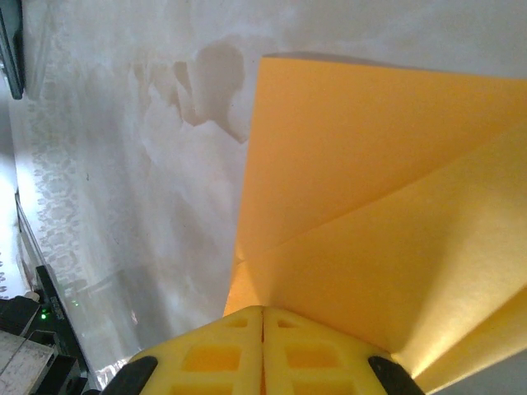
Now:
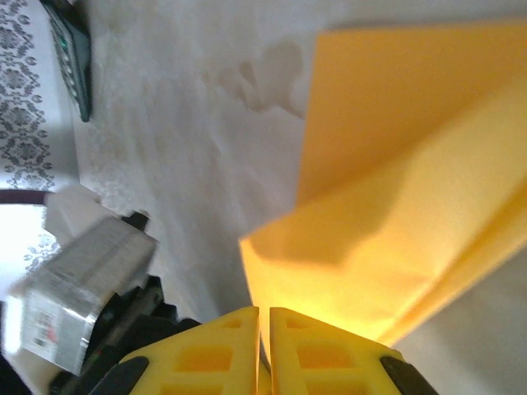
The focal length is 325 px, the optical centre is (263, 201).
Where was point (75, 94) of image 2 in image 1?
[2, 65]
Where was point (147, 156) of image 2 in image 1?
[80, 149]
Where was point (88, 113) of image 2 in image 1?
[20, 89]
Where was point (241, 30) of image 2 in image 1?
[177, 20]
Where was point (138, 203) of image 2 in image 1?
[72, 199]
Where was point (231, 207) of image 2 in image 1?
[163, 227]
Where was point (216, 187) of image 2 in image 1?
[149, 200]
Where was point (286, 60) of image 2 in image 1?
[225, 68]
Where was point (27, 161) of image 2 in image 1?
out of view
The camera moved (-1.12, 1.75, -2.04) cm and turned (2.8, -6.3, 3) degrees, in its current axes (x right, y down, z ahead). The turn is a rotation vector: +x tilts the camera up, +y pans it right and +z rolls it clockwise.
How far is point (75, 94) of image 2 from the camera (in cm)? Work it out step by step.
Match in image 1: (2, 65)
Lens distortion: small
Corrected for the turn = (2, 65) rotated by (-2.8, 6.3, -3) degrees = (54, 104)
Parallax in x = 54 − 75 = -21 px
Pixels from centre = 54 − 263 = -209 px
Depth = (focal length × move right − pixels from centre × move ahead) ÷ parallax = (325 × (-1.12) − (-209) × (-2.04)) ÷ (-21) = (-364 − 426.36) ÷ (-21) = -790.36 ÷ (-21) = 37.6 cm
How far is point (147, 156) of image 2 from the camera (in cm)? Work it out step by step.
Match in image 1: (80, 149)
Lens distortion: small
Corrected for the turn = (80, 149) rotated by (-2.8, 6.3, -3) degrees = (123, 176)
Parallax in x = 123 − 147 = -24 px
Pixels from centre = 123 − 263 = -140 px
Depth = (focal length × move right − pixels from centre × move ahead) ÷ parallax = (325 × (-1.12) − (-140) × (-2.04)) ÷ (-24) = (-364 − 285.6) ÷ (-24) = -649.6 ÷ (-24) = 27.1 cm
